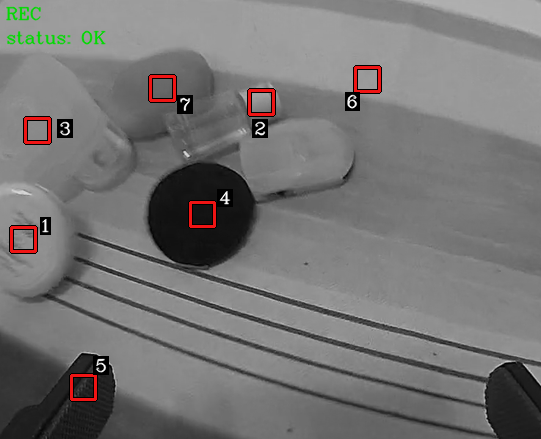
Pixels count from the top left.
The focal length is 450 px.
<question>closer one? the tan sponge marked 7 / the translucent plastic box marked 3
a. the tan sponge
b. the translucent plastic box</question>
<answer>b.</answer>
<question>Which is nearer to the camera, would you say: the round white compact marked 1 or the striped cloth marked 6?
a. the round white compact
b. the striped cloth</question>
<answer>a.</answer>
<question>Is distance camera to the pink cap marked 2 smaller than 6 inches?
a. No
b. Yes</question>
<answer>a.</answer>
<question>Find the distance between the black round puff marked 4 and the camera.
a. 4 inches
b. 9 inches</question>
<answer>b.</answer>
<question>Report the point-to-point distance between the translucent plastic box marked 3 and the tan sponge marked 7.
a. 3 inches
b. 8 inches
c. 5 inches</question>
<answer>a.</answer>
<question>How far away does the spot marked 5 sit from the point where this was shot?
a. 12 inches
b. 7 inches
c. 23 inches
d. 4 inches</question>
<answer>d.</answer>
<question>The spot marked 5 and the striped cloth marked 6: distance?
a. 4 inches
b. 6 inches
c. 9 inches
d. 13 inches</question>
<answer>c.</answer>
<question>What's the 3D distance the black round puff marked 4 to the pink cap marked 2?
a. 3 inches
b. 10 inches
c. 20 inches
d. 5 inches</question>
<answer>a.</answer>
